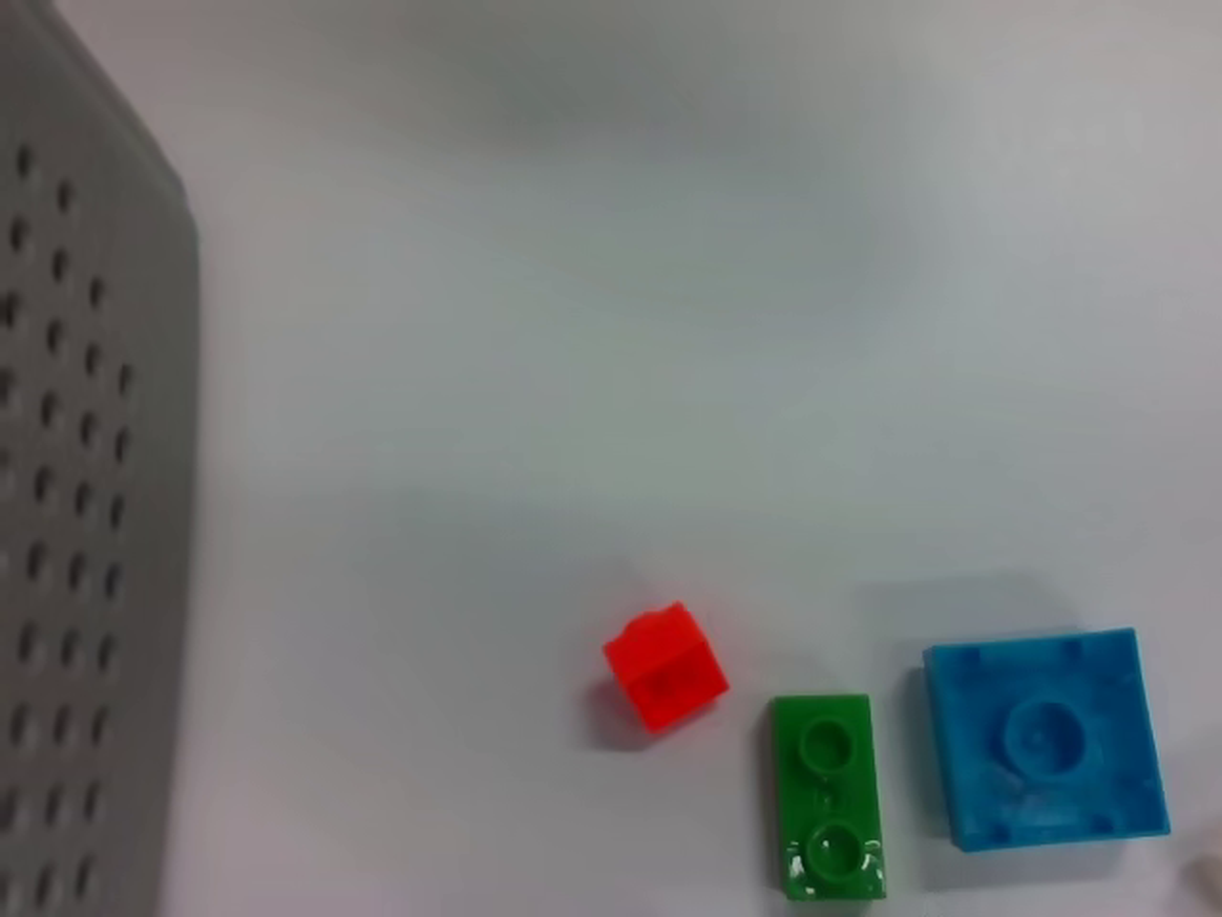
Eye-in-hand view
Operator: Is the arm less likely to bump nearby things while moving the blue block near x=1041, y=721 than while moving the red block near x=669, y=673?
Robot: no
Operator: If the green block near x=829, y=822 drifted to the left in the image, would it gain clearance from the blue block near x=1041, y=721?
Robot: yes
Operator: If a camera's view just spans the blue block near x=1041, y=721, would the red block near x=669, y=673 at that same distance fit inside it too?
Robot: yes
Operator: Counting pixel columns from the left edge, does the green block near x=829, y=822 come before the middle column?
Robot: no
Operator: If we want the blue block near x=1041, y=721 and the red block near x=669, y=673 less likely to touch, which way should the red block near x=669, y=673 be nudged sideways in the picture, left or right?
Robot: left
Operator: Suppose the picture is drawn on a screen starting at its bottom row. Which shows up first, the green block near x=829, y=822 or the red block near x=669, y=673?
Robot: the green block
